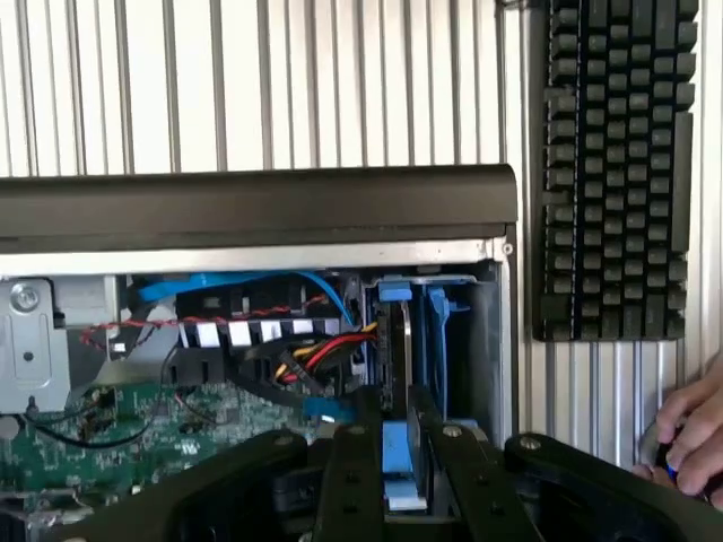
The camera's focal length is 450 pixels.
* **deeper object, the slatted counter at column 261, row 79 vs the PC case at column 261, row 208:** slatted counter
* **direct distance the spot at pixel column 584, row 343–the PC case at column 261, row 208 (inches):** 12.8
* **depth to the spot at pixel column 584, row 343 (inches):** 15.7
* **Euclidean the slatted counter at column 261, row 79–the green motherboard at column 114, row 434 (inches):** 12.8
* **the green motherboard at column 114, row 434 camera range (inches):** 14.6
